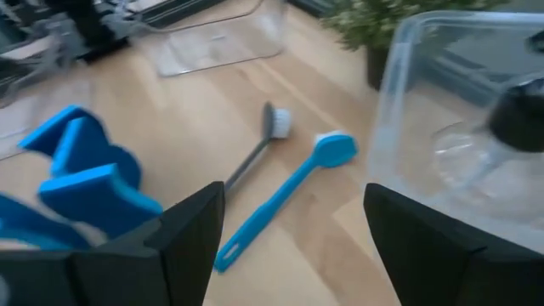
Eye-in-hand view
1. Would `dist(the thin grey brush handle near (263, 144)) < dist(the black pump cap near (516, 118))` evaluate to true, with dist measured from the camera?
no
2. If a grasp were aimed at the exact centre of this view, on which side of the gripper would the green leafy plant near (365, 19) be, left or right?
right
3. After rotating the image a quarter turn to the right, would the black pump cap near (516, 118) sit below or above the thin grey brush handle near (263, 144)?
below
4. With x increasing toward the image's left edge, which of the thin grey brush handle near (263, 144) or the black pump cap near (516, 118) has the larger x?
the thin grey brush handle
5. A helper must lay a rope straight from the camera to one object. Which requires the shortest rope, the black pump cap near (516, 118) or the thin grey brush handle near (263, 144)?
the black pump cap
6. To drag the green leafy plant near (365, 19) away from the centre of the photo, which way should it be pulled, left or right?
right
